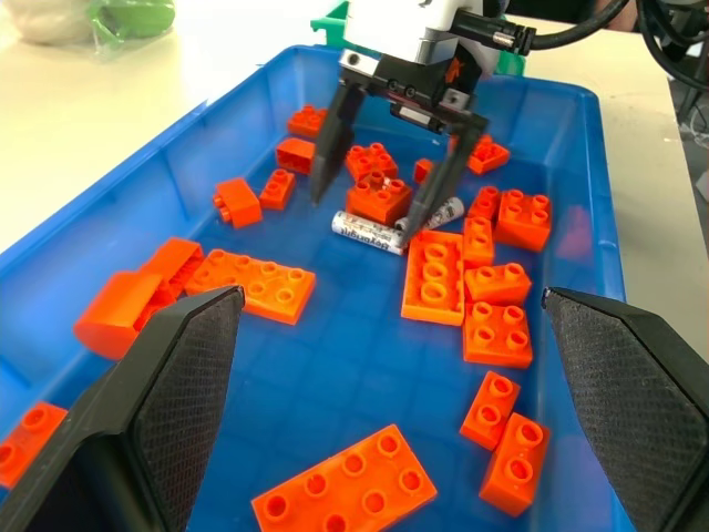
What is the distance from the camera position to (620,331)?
0.242ft

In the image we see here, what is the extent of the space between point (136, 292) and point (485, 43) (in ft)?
0.605

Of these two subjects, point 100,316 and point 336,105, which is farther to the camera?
point 336,105

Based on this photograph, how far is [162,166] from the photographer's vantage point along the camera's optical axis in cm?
22.6

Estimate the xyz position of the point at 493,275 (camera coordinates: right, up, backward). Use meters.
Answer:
(0.069, -0.003, -0.216)

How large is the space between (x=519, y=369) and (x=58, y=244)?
0.208 meters

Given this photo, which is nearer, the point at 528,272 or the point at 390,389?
the point at 390,389

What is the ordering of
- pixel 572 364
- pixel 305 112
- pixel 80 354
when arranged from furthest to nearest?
pixel 305 112 > pixel 80 354 > pixel 572 364

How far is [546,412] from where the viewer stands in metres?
0.178

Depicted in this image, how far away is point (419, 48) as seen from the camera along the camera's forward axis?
17.6cm

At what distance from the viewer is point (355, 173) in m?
0.294

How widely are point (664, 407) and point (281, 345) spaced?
0.544ft

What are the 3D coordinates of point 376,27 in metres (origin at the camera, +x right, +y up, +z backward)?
(0.009, 0.102, -0.183)

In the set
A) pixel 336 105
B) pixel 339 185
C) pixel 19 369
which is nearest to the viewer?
pixel 19 369

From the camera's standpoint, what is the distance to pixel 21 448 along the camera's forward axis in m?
0.160

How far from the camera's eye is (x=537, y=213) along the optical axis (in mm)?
253

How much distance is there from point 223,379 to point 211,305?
0.015 metres

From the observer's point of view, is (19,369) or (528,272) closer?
(19,369)

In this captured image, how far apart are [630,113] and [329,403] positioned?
0.408 m

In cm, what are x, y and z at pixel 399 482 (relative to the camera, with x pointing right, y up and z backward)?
(1.6, -7.6, -15.4)

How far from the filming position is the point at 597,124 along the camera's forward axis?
26.2 cm

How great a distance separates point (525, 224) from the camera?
0.819 feet

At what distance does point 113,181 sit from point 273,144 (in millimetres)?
144
